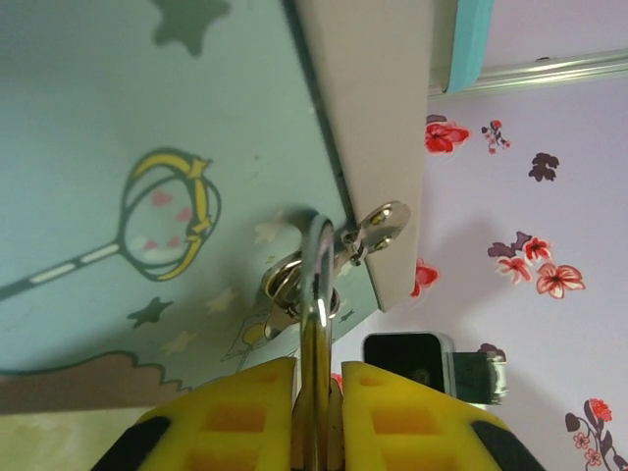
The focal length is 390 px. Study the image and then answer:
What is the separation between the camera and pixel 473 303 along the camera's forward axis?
620mm

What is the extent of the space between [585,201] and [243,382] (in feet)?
2.401

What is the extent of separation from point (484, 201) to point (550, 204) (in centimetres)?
10.6

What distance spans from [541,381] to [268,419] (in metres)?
0.635

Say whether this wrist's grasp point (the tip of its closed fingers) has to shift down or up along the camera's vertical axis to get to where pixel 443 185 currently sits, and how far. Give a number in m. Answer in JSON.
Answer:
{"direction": "up", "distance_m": 0.119}

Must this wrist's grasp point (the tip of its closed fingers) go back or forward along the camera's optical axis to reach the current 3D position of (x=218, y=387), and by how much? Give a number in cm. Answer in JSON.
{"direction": "back", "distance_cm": 2.0}

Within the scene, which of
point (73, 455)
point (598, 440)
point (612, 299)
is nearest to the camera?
point (73, 455)

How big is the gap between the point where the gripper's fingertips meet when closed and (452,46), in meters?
0.188

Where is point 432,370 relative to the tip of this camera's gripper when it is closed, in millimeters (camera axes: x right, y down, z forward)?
(55, 34, 86)

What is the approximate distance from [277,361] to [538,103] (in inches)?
31.49

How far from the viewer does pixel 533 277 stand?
614 mm

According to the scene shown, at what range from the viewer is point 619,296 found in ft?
1.903

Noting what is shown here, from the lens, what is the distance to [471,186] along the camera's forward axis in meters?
0.684

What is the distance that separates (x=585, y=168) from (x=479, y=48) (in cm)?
58.3

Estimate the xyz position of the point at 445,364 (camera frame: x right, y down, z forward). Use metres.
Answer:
(0.061, 0.060, 0.179)

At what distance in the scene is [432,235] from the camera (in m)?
0.671

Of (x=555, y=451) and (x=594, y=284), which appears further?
(x=594, y=284)

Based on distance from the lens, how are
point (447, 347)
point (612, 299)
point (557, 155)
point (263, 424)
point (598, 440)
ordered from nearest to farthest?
point (263, 424), point (447, 347), point (598, 440), point (612, 299), point (557, 155)

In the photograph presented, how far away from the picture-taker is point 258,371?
3.24 inches

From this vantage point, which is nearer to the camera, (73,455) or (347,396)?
(347,396)

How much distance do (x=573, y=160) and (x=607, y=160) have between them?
52mm

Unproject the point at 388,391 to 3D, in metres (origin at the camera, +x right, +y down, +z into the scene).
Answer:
(0.014, 0.030, 0.073)

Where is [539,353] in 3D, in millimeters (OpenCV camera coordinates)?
(340, 179, 577)

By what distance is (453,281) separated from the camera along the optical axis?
2.093 ft

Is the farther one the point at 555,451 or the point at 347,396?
the point at 555,451

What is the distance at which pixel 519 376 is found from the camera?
57.3 centimetres

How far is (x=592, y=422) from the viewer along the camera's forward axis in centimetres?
53.5
